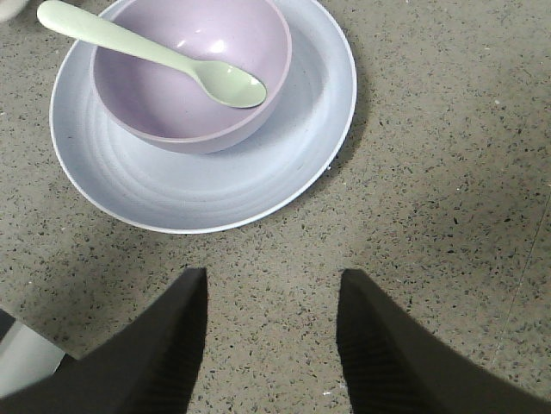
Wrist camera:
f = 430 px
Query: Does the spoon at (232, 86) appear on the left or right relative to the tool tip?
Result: left
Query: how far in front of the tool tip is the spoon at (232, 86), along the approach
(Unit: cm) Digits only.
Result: 23.1
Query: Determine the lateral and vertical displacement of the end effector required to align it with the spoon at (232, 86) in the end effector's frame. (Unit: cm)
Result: left by 3.1 and up by 3.0
